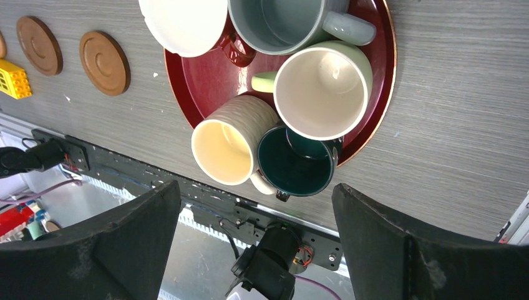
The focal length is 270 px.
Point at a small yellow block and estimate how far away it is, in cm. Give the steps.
Position in the image: (15, 87)
Edges: (16, 65), (16, 98)
Size in pixels = 98 − 65 = 33 px
Real size ≈ 7.1 cm
Depth = focal length × real size / size in pixels = 270 × 7.1 / 33 = 58.1 cm
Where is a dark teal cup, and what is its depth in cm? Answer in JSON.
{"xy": [296, 159], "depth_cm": 36.6}
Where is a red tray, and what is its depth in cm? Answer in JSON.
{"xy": [208, 80], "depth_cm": 39.7}
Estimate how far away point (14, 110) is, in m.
0.71
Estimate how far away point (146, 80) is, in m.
0.46
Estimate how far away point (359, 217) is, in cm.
11.0
